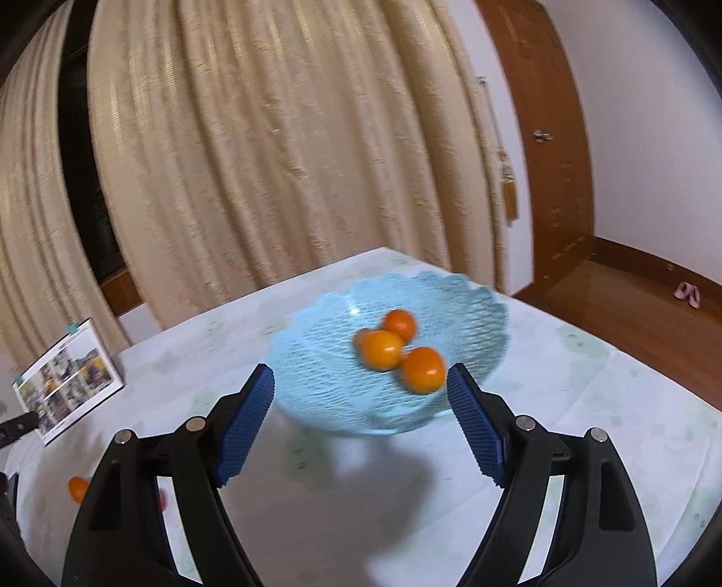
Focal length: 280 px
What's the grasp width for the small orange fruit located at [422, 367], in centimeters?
4cm.
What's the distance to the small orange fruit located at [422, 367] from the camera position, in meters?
0.22m.
